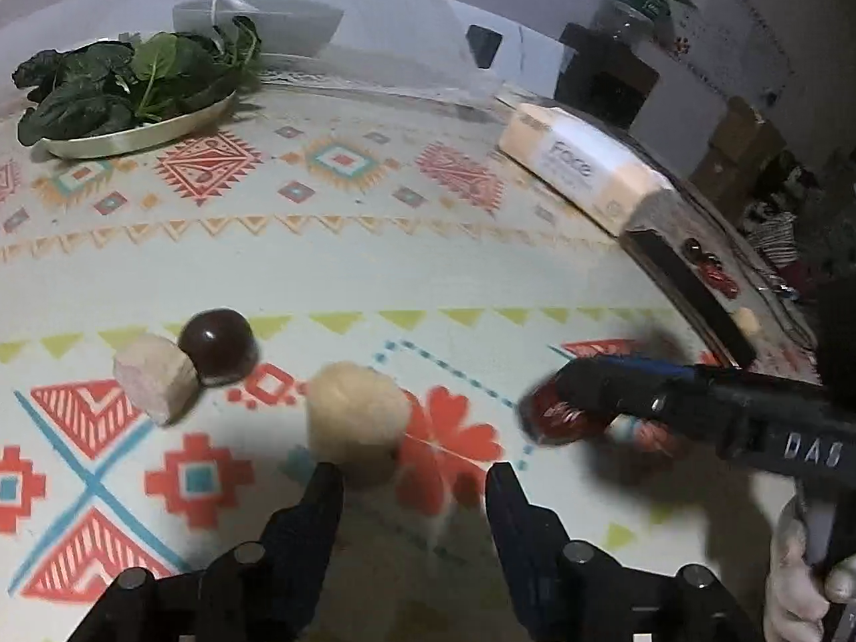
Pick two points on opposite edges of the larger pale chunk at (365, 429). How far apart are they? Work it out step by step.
Physical span ~ 3.1 cm
Edges: (306, 414), (403, 439)
Apparent span = sqrt((403 - 306)**2 + (439 - 414)**2) = 100 px
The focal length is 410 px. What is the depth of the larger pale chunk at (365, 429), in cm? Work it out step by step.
Depth = focal length * physical span / apparent span = 410 * 3.1 / 100 = 12.7 cm
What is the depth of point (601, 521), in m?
0.151
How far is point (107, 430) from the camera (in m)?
0.113
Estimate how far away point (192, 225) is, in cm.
17.9
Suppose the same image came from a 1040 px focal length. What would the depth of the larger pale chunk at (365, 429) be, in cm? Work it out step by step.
Depth = focal length * physical span / apparent span = 1040 * 3.1 / 100 = 32.2 cm
